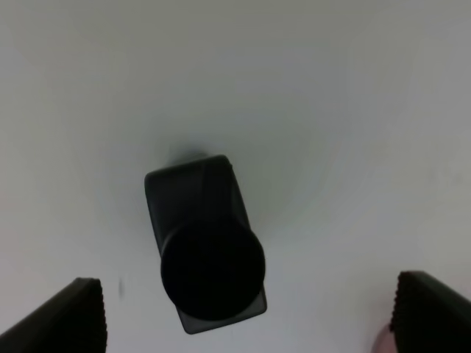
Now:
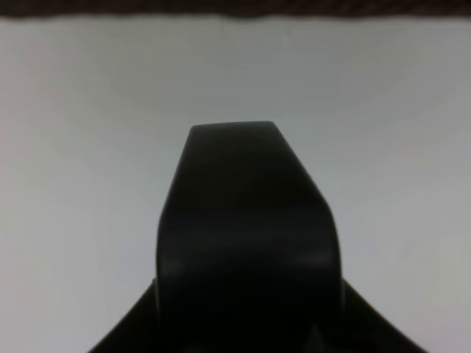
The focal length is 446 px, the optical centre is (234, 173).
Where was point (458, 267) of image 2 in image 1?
out of view
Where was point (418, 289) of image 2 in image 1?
[442, 217]
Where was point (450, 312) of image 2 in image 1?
out of view
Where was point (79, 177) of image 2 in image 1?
[65, 133]
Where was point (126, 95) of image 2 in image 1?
[110, 38]
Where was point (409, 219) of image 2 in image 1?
[423, 143]
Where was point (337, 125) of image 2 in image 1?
[336, 50]
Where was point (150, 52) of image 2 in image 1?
out of view
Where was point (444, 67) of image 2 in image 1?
out of view
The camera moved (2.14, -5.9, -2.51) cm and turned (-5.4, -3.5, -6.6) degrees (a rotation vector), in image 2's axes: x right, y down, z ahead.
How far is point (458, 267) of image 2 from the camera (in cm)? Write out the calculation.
Match in image 1: out of view, so can't triangulate
Estimated depth ≈ 29.4 cm
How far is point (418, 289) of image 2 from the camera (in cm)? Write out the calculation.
Match in image 1: (442, 217)
Lens distortion: small
Corrected for the turn = (442, 217) rotated by (5.4, 3.5, 6.6) degrees = (470, 201)
Shift in y = 201 - 289 = -88 px
Pixels from centre = 201 - 173 = 28 px
Depth = (focal length × move down - pixels from centre × move ahead) / shift = (446 × (-5.9) - 28 × (-2.51)) / (-88) = (-2631.4 - (-70.28)) / (-88) = -2561.12 / (-88) = 29.1 cm
